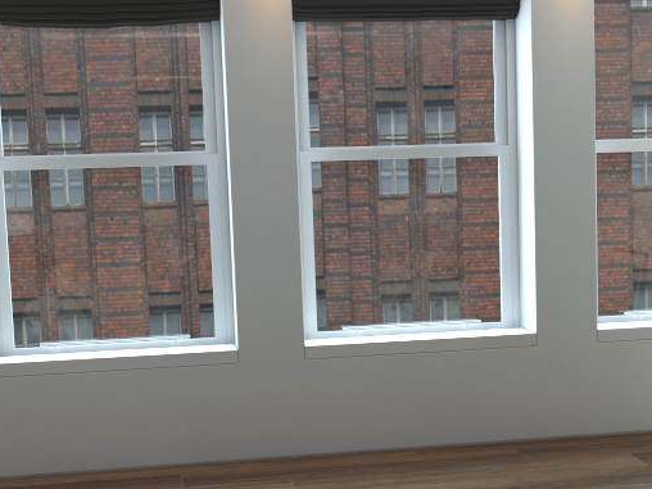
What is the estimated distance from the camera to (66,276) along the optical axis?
6.92m

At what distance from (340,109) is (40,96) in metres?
1.81

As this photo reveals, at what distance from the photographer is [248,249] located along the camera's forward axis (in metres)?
6.73

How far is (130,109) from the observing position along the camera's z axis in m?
6.96

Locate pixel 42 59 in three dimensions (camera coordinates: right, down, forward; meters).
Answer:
(-1.68, -1.09, 6.88)

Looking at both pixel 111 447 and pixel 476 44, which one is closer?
pixel 111 447

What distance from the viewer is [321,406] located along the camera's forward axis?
6.83 metres

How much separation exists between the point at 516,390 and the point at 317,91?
2.23m

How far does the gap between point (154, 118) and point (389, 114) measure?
1450 millimetres

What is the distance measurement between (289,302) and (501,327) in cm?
146

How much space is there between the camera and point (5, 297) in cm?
688

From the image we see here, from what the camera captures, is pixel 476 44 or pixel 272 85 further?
pixel 476 44

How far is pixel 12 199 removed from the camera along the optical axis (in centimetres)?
686

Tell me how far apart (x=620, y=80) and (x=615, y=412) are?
214 cm

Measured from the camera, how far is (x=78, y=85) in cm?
692

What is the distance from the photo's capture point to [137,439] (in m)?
6.70

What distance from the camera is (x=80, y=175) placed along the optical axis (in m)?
6.91

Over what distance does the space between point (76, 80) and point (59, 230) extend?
902 mm

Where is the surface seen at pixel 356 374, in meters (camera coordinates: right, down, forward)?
(0.18, 0.78, 6.85)

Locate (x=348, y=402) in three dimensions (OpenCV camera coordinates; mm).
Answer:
(136, 957, 6854)

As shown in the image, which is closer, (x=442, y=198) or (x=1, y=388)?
(x=1, y=388)
